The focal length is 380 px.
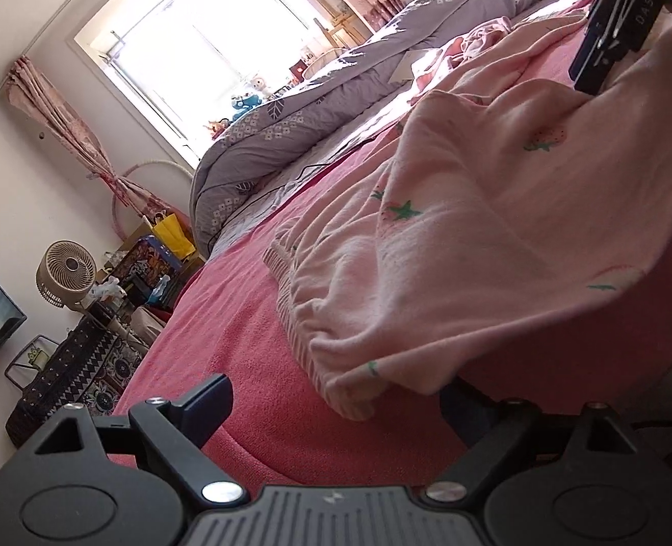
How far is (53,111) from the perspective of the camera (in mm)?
2001

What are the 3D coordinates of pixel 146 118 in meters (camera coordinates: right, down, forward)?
(-1.372, -1.139, 2.367)

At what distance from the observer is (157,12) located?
2.560 meters

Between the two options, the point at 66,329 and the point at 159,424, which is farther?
the point at 66,329

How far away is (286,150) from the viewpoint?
46.39 inches

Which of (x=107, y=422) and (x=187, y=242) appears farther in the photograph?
(x=187, y=242)

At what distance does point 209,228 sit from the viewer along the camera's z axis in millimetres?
1195

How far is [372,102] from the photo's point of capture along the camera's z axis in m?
1.118

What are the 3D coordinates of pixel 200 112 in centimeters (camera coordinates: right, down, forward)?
(-121.7, -145.1, 306.5)

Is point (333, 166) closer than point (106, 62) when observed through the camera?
Yes

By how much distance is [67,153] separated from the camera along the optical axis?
223.3 centimetres

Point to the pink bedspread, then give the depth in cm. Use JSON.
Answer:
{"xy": [243, 346], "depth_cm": 27.0}

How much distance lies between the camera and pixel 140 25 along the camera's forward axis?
2574 millimetres

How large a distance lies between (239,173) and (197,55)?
2.489m

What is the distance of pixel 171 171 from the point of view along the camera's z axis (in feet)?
8.256

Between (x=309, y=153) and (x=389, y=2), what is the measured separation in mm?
1780

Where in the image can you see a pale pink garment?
(488, 244)

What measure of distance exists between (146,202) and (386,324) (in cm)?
276.7

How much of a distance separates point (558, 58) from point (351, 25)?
2468 mm
